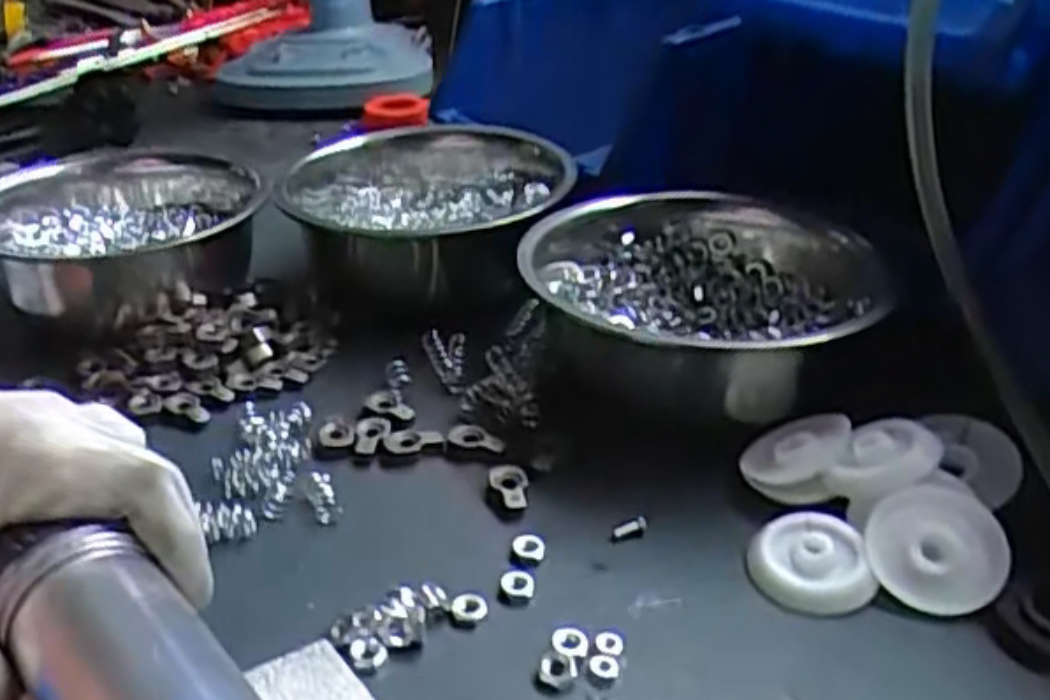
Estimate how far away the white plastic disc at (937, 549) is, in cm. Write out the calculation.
Edge pixels: (866, 549), (1010, 549)
True span ~ 5.6 cm
Span in the image = 1010 - 866 = 144 px
Focal length ~ 1010 px
Distance from the camera = focal length * true span / span in the image = 1010 * 5.6 / 144 = 39.3 cm
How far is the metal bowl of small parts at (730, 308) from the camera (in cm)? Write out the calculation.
Edge pixels: (516, 264), (896, 298)
True span ~ 19.1 cm
Span in the image = sqrt((896 - 516)**2 + (298 - 264)**2) = 382 px
Distance from the camera = focal length * true span / span in the image = 1010 * 19.1 / 382 = 50.5 cm
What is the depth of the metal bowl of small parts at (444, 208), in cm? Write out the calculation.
Edge pixels: (275, 186), (575, 184)
True span ~ 18.6 cm
Span in the image = sqrt((575 - 275)**2 + (186 - 184)**2) = 300 px
Distance from the camera = focal length * true span / span in the image = 1010 * 18.6 / 300 = 62.6 cm
